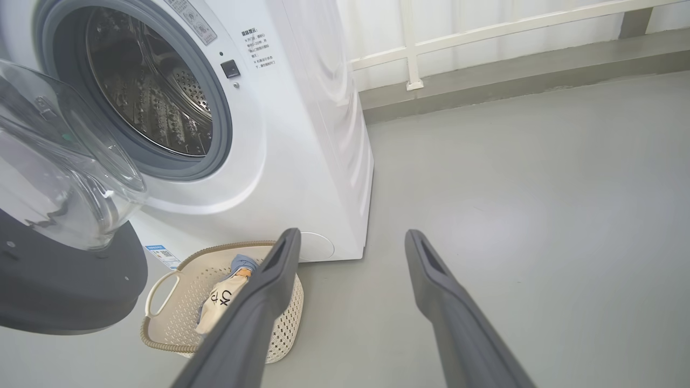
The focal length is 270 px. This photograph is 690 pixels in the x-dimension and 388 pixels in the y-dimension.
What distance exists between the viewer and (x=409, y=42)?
109.4cm

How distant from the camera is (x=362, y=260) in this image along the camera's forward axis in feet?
2.15

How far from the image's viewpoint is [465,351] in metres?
0.06

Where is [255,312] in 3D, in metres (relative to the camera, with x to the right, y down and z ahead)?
(-0.024, 0.026, 0.071)

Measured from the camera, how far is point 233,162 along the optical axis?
0.50m

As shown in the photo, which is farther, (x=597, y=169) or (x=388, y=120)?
(x=388, y=120)

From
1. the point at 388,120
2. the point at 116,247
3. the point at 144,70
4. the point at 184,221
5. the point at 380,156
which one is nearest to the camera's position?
the point at 116,247

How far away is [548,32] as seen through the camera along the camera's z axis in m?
1.10

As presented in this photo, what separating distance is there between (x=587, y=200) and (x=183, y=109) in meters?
1.06

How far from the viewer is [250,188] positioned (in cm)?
52.2

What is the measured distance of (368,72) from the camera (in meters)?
1.27

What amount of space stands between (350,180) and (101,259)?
43.5 centimetres

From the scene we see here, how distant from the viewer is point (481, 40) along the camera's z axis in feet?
3.50

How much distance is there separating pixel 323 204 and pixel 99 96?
500 mm

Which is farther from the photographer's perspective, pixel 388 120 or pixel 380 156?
pixel 388 120

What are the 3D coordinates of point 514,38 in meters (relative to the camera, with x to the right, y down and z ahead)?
(0.755, -0.778, 1.135)

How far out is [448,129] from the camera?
1005 mm

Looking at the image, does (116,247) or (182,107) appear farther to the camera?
(182,107)

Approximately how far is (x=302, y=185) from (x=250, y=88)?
0.574 feet

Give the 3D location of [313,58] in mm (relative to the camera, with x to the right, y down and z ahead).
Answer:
(-50, -259, 438)

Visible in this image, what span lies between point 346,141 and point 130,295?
1.539 ft

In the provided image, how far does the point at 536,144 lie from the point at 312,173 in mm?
735

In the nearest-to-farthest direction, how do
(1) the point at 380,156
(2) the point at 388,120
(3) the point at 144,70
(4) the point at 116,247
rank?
(4) the point at 116,247, (3) the point at 144,70, (1) the point at 380,156, (2) the point at 388,120
